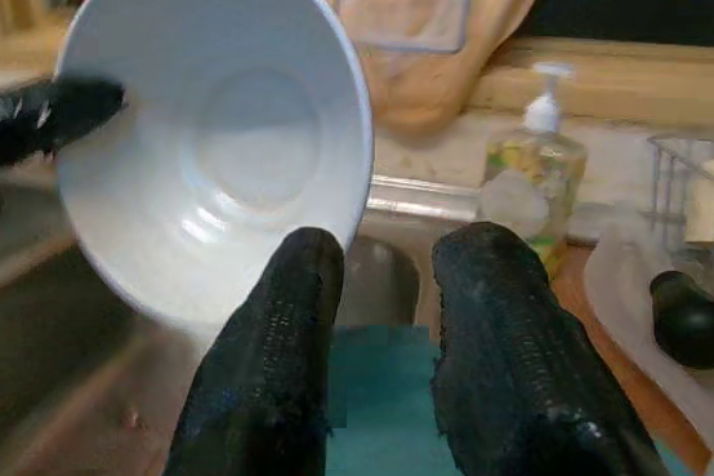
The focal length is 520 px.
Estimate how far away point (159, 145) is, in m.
0.290
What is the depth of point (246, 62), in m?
0.267
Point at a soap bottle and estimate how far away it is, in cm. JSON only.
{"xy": [526, 158], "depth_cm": 43.1}
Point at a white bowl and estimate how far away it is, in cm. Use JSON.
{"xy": [213, 138], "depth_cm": 29.0}
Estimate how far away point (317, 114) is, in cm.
26.1
